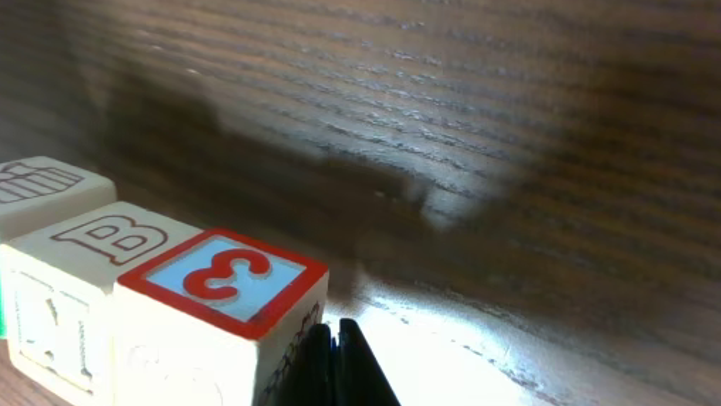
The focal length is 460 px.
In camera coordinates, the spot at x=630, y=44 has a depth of 8cm.
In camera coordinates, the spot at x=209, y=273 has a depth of 9cm.
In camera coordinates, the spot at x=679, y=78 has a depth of 8cm.
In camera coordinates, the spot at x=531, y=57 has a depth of 9cm.
